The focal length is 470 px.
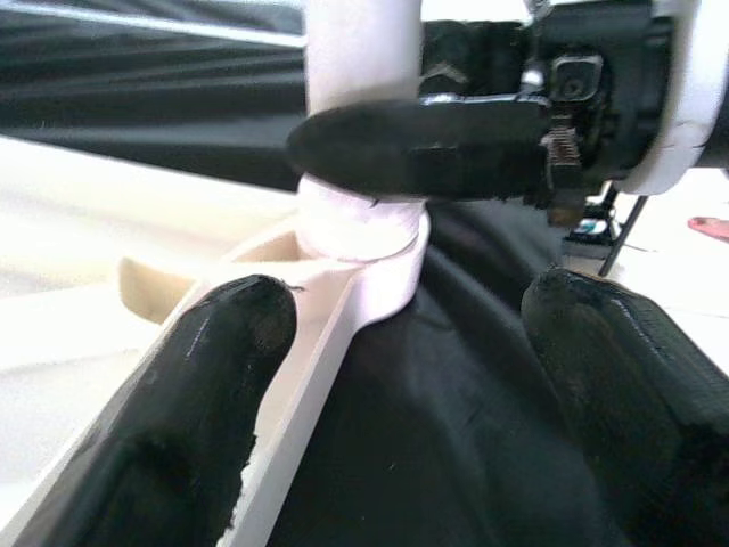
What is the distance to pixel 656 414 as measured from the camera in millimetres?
61

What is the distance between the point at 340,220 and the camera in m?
0.167

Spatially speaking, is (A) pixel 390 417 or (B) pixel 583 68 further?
(A) pixel 390 417

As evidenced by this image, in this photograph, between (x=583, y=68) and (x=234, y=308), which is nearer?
(x=234, y=308)

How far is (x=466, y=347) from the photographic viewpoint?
219mm

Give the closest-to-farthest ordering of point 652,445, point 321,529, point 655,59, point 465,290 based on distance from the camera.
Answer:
point 652,445 → point 655,59 → point 321,529 → point 465,290

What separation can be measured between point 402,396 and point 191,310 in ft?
0.443

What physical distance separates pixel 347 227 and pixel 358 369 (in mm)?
71

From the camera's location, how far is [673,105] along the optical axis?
111 mm

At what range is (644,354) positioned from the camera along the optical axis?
0.211 ft

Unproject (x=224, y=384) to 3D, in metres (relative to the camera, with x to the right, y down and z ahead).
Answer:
(-0.021, 0.016, 0.066)

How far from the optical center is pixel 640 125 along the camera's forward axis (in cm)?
11.8

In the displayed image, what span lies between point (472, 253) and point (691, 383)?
0.206m

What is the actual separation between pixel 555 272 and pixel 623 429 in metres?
0.032

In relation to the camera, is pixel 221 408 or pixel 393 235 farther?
pixel 393 235

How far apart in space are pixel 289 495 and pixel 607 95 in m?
0.159

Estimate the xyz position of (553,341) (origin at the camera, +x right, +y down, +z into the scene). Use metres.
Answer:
(0.034, 0.012, 0.085)

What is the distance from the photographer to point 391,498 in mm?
167

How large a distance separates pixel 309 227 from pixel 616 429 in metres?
0.134

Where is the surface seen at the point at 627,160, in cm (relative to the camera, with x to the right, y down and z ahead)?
(7.0, -3.2, 12.6)

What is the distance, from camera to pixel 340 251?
0.607 feet

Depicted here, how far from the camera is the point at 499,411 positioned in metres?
0.195

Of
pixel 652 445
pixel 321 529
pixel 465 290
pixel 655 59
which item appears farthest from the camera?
pixel 465 290
